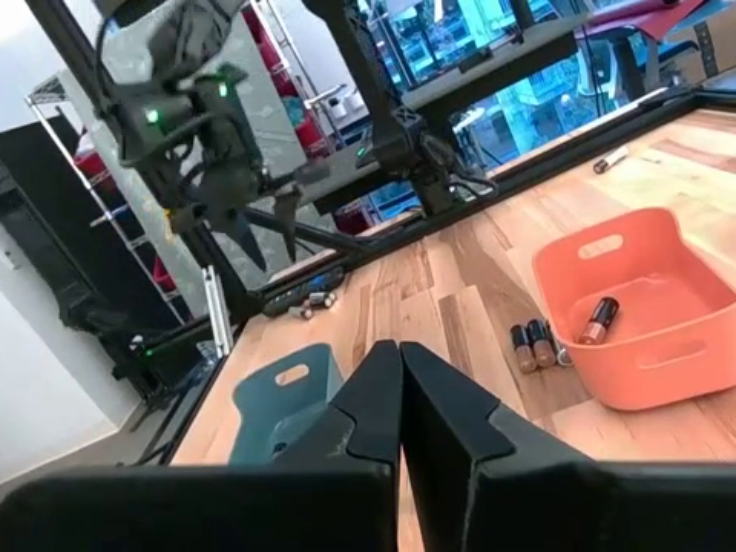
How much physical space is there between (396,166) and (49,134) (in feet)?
7.891

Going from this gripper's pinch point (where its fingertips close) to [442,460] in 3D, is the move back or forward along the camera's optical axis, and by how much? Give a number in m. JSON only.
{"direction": "back", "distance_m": 0.036}

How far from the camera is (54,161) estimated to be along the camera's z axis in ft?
7.853

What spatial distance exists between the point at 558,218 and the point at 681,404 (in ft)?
1.092

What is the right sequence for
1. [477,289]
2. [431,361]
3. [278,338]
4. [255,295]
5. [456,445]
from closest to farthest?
[456,445] < [431,361] < [477,289] < [278,338] < [255,295]

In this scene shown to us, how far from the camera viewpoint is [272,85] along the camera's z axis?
2.127 meters

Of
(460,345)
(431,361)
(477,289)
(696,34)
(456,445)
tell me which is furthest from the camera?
(696,34)

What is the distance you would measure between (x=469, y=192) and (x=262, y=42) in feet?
5.662

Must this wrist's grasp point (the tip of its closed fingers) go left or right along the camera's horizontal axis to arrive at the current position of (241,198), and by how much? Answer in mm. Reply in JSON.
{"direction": "left", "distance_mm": 141}

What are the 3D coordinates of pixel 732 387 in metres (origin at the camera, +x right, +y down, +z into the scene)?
(0.204, 0.062, 0.284)

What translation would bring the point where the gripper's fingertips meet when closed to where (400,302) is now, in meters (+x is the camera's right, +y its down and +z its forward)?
(0.031, 0.013, 0.486)

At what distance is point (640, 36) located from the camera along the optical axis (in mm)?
2265

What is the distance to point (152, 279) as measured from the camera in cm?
266.5

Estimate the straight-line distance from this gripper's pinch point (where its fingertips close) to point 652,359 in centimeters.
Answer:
21.3

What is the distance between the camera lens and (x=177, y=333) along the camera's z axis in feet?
2.807

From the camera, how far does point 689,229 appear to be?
44.2 cm

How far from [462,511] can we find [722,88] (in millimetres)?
808

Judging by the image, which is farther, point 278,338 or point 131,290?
point 131,290

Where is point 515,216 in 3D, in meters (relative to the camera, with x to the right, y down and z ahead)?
(0.192, -0.077, 0.656)

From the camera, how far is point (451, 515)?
69mm

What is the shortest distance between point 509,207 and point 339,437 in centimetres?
67.3

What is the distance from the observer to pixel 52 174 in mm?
2367

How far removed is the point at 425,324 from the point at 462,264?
0.391 ft

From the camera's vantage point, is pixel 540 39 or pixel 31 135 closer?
pixel 540 39

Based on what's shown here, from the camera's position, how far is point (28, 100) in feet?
7.779

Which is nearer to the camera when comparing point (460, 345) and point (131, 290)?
point (460, 345)

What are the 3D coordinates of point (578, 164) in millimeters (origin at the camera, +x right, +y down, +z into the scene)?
(299, -158, 717)
